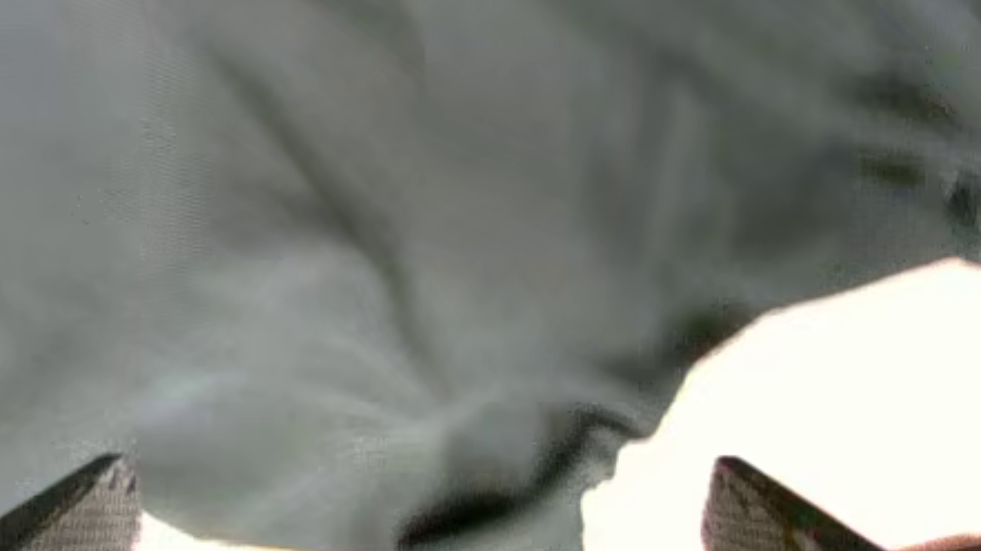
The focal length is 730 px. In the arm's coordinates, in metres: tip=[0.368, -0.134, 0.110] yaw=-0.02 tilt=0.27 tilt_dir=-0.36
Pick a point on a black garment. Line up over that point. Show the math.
Black garment: at (283, 152)
Where the gripper would land: (309, 131)
Error right in the picture ≈ -0.008 m
Error up in the picture ≈ -0.005 m
Picture right, in the arm's axes = (cos(yaw), sin(yaw)) = (cos(-0.02), sin(-0.02)) = (1.000, -0.020)
Picture up, in the arm's axes = (-sin(yaw), cos(yaw)) = (0.020, 1.000)
Move = error right · picture right + error up · picture up = -0.008 · (1.000, -0.020) + (-0.005) · (0.020, 1.000) = (-0.008, -0.005) m
New position = tip + move = (0.368, -0.134) + (-0.008, -0.005) = (0.360, -0.139) m
Length of the move = √((-0.008)² + (-0.005)²) = 0.009 m
Lined up before the move (within 0.02 m)? 0.009 < 0.02, so yes
